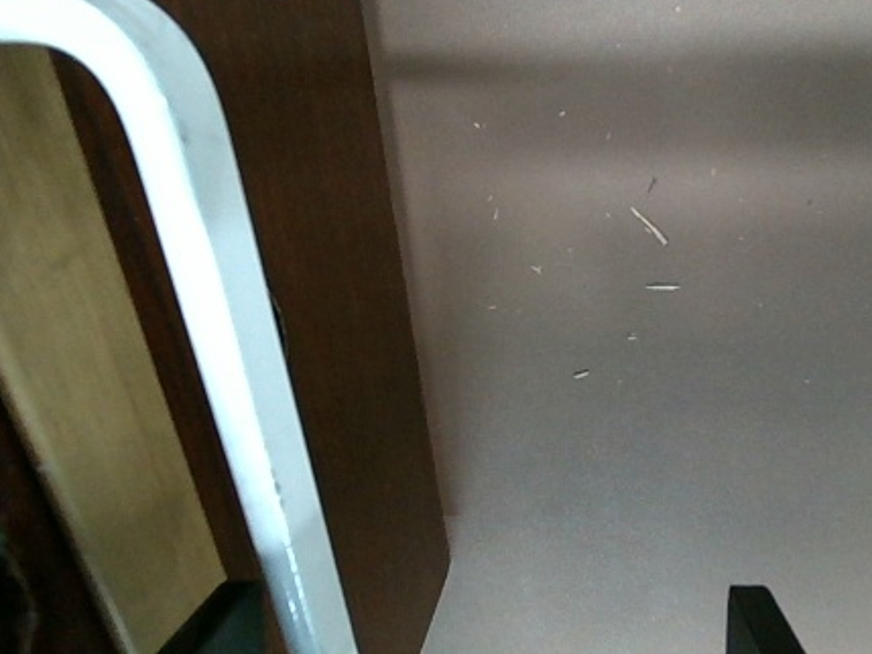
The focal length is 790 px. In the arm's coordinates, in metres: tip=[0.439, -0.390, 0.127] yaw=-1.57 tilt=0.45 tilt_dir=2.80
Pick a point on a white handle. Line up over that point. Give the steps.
White handle: at (88, 19)
Where the gripper would land: (575, 296)
Offset right in the image ≈ -0.043 m
Offset up in the image ≈ 0.119 m
Image right, in the arm's axes = (cos(yaw), sin(yaw)) = (cos(-1.57), sin(-1.57)) = (0.001, -1.000)
Image up, in the arm's axes = (-sin(yaw), cos(yaw)) = (1.000, 0.001)
Move = offset right * image right + offset up * image up = -0.043 * (0.001, -1.000) + 0.119 * (1.000, 0.001) = (0.119, 0.043) m
Target = tip + move = (0.439, -0.390) + (0.119, 0.043) = (0.558, -0.347) m
Distance to move = sqrt(0.119^2 + 0.043^2) = 0.127 m
Already lined up (within 0.02 m)? 0.127 >= 0.02, so no
